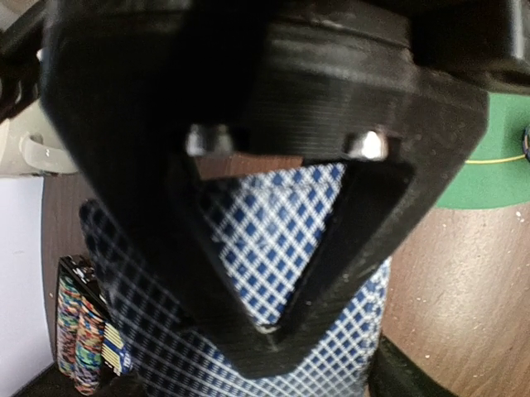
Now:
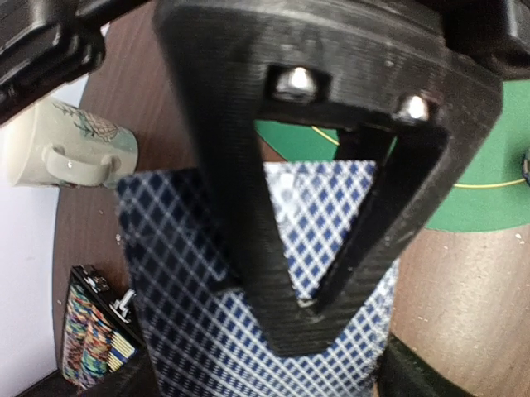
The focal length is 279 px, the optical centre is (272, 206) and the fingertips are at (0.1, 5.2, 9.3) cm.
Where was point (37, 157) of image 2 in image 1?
[14, 148]
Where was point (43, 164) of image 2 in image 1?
[21, 155]
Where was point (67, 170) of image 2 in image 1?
[46, 159]
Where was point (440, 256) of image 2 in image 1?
[439, 235]
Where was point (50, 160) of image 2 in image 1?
[27, 150]
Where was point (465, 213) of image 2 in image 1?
[464, 190]
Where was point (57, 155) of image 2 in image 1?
[34, 144]
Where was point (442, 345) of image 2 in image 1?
[441, 326]
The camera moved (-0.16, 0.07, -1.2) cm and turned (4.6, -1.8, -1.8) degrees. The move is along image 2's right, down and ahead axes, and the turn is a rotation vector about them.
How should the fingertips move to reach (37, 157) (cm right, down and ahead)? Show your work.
In image 1: (14, 148)
Lens distortion: too large to triangulate
Depth by eye ≈ 17.1 cm
Right of the camera ≈ -19.4 cm
Down from the camera ≈ -4.1 cm
Offset = (right, down, depth) - fingertips = (-19.4, -4.1, 17.1) - (0.1, 5.2, 9.3) = (-19.5, -9.3, 7.8) cm
If I closed now, would that point be between the fingertips? no
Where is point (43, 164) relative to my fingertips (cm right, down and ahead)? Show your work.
In image 1: (21, 155)
Lens distortion: too large to triangulate
Depth by eye ≈ 17.9 cm
Right of the camera ≈ -19.4 cm
Down from the camera ≈ -3.6 cm
Offset = (right, down, depth) - fingertips = (-19.4, -3.6, 17.9) - (0.1, 5.2, 9.3) = (-19.5, -8.8, 8.6) cm
If I closed now, would that point be between the fingertips? no
